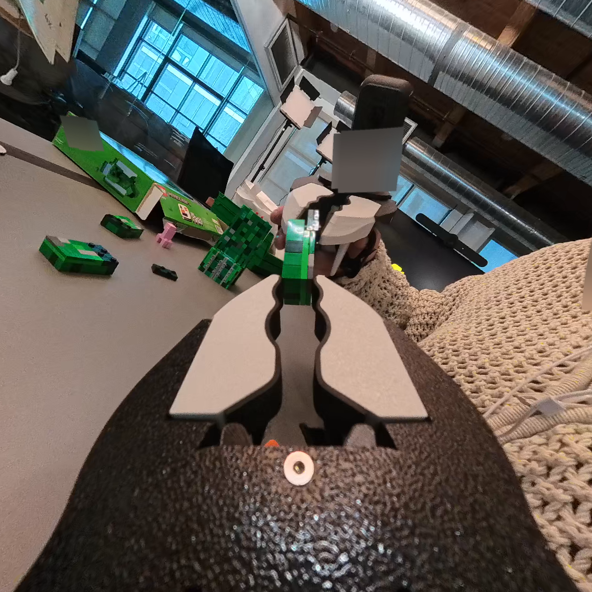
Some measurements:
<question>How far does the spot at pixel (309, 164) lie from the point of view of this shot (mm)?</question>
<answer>4399 mm.</answer>
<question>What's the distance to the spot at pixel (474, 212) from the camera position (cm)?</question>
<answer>365.7 cm.</answer>
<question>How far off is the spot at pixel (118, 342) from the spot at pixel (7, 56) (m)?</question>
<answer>3.580 m.</answer>
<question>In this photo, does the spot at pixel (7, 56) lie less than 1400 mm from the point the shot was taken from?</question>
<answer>Nope.</answer>
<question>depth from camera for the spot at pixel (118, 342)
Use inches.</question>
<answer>7.7 in.</answer>
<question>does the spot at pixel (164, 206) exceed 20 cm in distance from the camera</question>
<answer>Yep.</answer>
